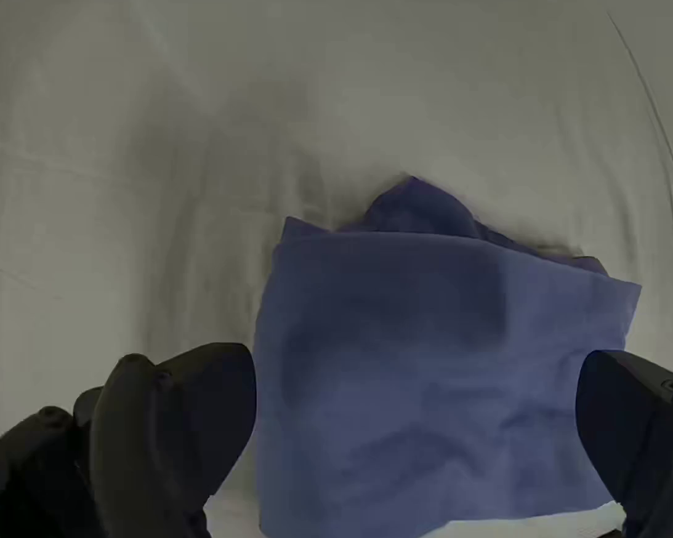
From where the camera sits, does pixel 607,42 lie nearer than pixel 186,340? Reply YES or NO.
Answer: NO
From where the camera sits, does pixel 669,81 lie nearer than pixel 616,219? Reply YES or NO.
Answer: NO
What's the camera's distance to pixel 272,96 in mm? Digits only.
Answer: 195
How far into the scene is pixel 389,85, counting from the camera in mm? Digits only.
Answer: 208
